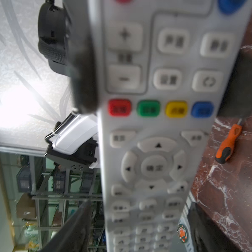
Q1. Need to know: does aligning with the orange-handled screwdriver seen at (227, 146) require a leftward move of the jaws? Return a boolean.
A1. false

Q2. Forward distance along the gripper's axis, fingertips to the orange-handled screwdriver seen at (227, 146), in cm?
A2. The orange-handled screwdriver seen at (227, 146): 23.3 cm.

